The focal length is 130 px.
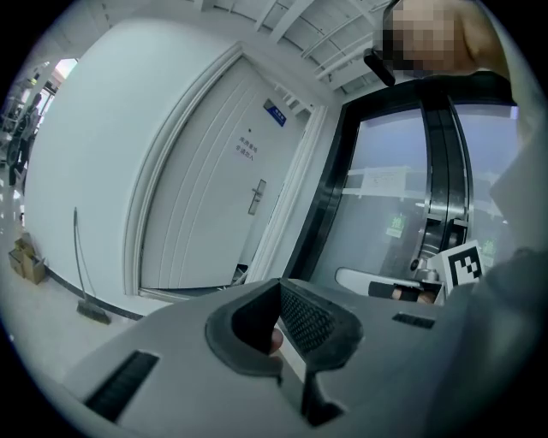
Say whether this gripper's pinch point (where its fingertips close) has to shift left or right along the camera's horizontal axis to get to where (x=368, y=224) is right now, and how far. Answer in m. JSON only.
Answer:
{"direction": "right", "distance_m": 0.658}

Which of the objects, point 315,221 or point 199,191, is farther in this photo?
point 315,221

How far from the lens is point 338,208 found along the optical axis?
1042mm

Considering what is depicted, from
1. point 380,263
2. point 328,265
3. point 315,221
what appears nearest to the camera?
point 380,263

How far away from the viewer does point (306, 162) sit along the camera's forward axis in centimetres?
101.1

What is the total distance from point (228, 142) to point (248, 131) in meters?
0.220

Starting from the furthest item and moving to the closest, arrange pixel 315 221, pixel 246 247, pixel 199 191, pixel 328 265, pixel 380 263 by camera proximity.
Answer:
pixel 246 247, pixel 315 221, pixel 328 265, pixel 199 191, pixel 380 263

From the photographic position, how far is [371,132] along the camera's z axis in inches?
37.04

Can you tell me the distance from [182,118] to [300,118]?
4.283 ft

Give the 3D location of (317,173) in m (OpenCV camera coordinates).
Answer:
(0.375, -0.400, 1.100)

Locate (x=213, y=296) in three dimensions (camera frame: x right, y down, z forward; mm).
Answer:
(-41, 53, 73)

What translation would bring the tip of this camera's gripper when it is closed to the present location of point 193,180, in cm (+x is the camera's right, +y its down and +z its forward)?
(-56.8, -30.2, 66.3)

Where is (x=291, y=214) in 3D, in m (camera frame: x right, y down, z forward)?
(0.127, -0.025, 1.018)

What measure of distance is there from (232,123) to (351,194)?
111.1 centimetres

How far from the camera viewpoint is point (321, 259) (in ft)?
3.363

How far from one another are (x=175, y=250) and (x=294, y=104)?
5.869 ft

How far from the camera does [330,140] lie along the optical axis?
1.128 metres

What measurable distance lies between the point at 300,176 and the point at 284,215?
34.1cm

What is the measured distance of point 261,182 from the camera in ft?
3.934

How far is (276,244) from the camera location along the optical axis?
0.994 metres

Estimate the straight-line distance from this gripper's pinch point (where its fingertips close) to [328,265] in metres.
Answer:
1.003

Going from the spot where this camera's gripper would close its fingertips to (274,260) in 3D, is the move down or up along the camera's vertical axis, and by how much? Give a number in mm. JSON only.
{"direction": "down", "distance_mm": 298}

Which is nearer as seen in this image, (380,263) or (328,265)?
(380,263)

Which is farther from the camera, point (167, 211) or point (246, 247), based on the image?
point (246, 247)

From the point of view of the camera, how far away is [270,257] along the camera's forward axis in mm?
987

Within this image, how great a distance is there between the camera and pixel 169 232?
0.730m

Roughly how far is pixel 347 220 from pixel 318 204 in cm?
28.0
